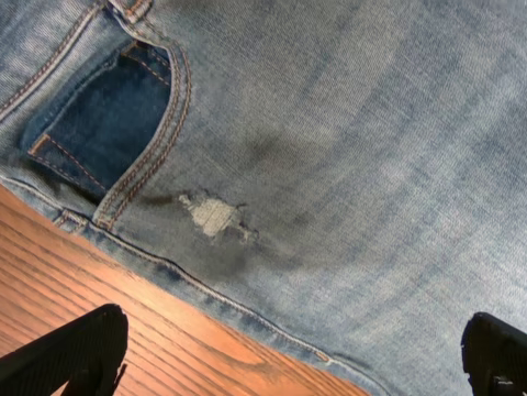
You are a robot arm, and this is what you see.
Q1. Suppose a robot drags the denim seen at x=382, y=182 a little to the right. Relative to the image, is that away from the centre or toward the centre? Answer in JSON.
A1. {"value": "away from the centre"}

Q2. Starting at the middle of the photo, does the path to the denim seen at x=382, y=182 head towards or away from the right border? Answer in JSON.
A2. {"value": "towards"}

